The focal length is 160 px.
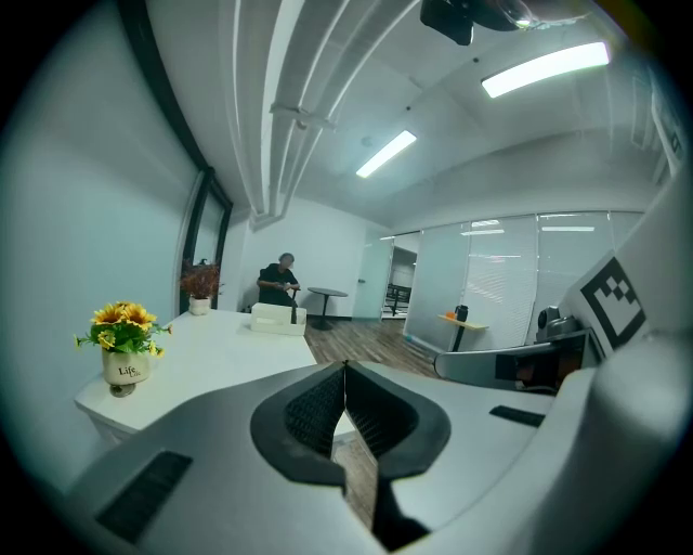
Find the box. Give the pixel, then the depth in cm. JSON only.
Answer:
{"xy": [277, 318], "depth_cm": 69.7}

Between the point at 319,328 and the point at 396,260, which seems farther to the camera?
the point at 396,260

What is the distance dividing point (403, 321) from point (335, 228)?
334.7 cm

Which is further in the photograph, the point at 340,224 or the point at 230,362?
the point at 340,224

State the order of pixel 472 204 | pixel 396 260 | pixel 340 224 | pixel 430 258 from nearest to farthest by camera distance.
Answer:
1. pixel 472 204
2. pixel 430 258
3. pixel 340 224
4. pixel 396 260

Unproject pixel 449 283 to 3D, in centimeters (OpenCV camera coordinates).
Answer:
(188.7, 8.3, 266.4)

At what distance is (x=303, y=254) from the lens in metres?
3.361

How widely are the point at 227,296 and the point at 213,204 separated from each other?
1.196 m

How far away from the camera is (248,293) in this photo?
295.0cm

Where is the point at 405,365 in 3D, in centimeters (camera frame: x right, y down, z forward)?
(86.0, 124.5, 210.4)

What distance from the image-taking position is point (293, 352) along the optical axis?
56.7cm

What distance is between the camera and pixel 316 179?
3.333m

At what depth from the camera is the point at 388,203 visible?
4208 millimetres

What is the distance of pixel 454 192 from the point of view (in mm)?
2626

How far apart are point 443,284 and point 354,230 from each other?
2.297 m

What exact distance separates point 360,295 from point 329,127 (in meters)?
3.492

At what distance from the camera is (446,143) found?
1943mm

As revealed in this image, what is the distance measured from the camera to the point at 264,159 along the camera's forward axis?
1355 mm
